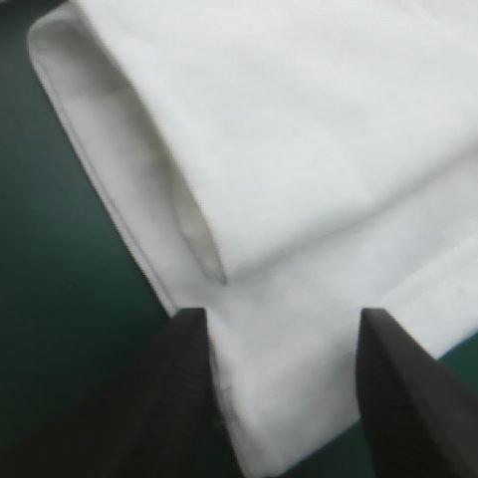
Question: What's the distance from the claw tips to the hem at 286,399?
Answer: Around 0.6 in.

